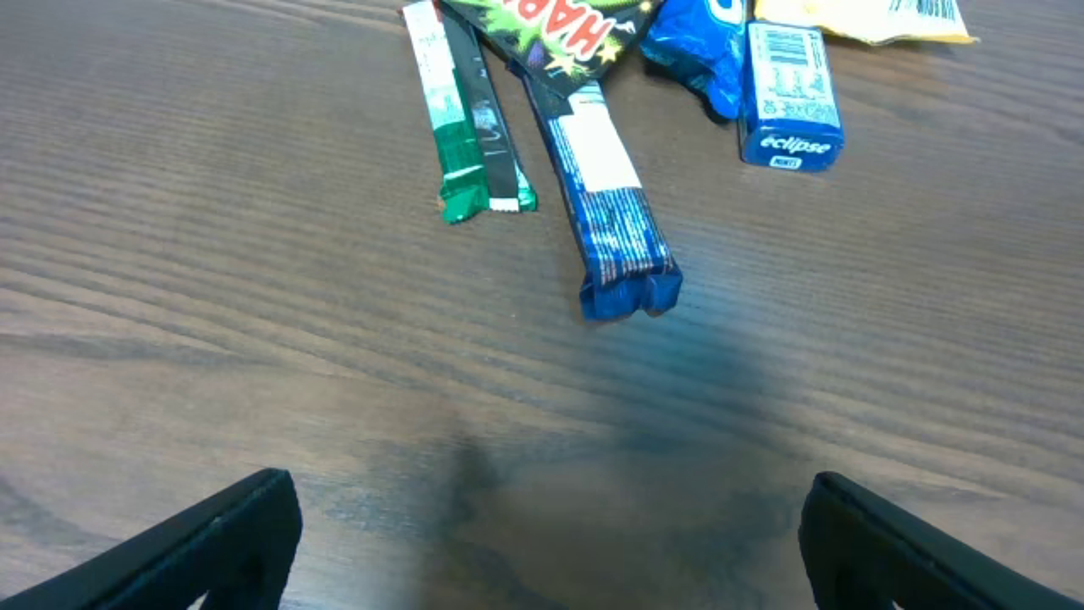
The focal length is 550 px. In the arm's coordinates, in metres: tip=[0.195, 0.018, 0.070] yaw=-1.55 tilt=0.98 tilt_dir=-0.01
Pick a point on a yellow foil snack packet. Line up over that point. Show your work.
Yellow foil snack packet: at (868, 26)
Where the gripper would land: (526, 551)
Gap right in the image ~ 0.168 m
Gap up in the image ~ 0.245 m
Image right, in the arm's axes = (cos(yaw), sin(yaw)) = (cos(-1.55), sin(-1.55)) = (0.021, -1.000)
Image up, in the arm's axes = (-sin(yaw), cos(yaw)) = (1.000, 0.021)
Move = gap right * image right + gap up * image up = 0.168 * (0.021, -1.000) + 0.245 * (1.000, 0.021) = (0.249, -0.163) m
Target = tip + move = (0.195, 0.018) + (0.249, -0.163) = (0.444, -0.145) m
Distance to move = sqrt(0.249**2 + (-0.163)**2) = 0.298 m
Lined up to begin with (within 0.02 m)? 0.298 >= 0.02, so no
